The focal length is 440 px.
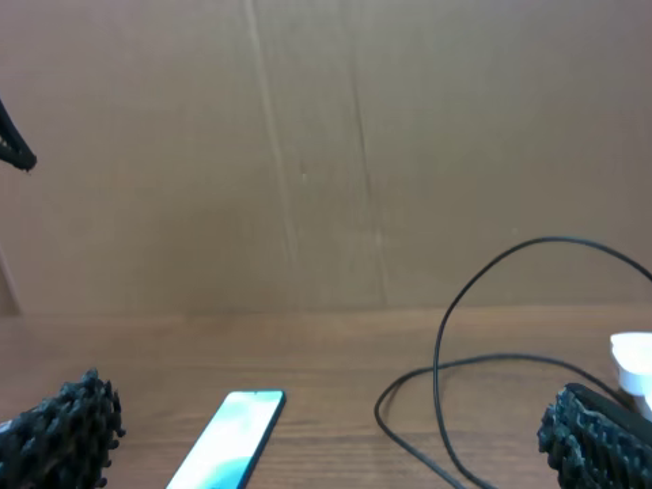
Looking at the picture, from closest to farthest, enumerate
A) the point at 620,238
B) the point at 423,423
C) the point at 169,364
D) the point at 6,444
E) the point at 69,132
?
the point at 6,444
the point at 423,423
the point at 620,238
the point at 169,364
the point at 69,132

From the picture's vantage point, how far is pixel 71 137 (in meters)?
0.787

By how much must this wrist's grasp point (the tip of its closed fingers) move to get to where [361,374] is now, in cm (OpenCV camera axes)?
(4.1, 12.2, 43.7)

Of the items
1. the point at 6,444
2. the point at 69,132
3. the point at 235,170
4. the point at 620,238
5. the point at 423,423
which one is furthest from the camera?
the point at 69,132

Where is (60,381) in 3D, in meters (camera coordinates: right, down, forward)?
(-0.395, 0.204, 0.669)

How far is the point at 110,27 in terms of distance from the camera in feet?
2.275

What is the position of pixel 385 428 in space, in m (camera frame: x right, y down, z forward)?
(0.059, 0.181, 0.432)

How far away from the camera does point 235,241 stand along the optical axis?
2.432ft

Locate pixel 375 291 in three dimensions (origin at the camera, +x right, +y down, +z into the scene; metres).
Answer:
(0.078, 0.073, 0.685)

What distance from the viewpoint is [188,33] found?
0.654 m

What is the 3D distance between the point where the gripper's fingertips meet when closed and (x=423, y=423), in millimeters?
379

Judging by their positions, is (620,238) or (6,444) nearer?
(6,444)

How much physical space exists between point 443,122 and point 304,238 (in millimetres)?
270

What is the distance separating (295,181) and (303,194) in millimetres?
24

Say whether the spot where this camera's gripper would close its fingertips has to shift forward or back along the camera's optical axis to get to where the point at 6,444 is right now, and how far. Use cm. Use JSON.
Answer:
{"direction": "back", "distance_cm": 2.7}

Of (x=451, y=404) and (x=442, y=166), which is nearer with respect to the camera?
(x=451, y=404)

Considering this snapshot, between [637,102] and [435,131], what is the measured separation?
235 mm

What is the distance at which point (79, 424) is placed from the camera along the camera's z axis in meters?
0.082

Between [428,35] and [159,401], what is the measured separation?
0.573m

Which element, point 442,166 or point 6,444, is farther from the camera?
point 442,166

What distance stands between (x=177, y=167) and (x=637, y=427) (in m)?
0.743

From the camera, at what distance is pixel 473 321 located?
23.49 inches

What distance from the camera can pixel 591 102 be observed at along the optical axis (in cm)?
51.2

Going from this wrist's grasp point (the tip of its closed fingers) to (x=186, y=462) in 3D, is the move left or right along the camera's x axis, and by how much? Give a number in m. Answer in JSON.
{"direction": "left", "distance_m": 0.140}

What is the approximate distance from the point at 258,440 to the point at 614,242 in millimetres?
494

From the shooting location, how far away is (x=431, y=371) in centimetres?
51.0

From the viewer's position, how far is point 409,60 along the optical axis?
0.566 m
